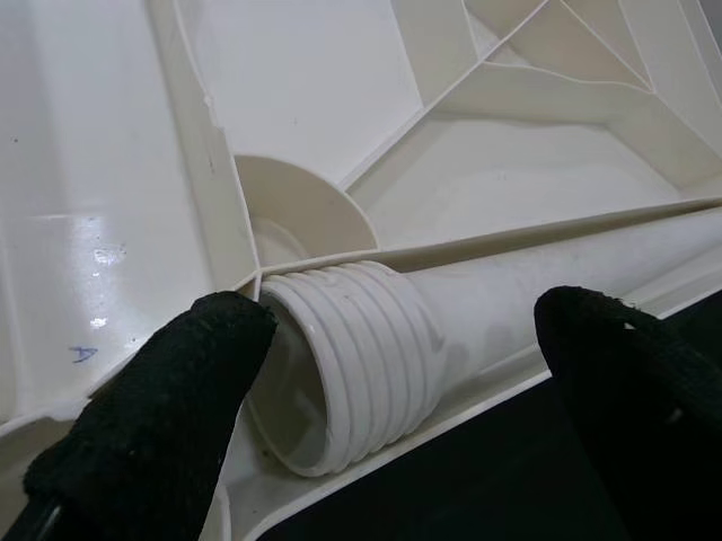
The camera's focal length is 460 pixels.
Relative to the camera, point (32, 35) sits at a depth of 5 in.
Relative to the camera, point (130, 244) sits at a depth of 5 in.
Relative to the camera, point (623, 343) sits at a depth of 3 in.
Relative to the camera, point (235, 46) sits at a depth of 6 in.
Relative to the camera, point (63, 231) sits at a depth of 4 in.
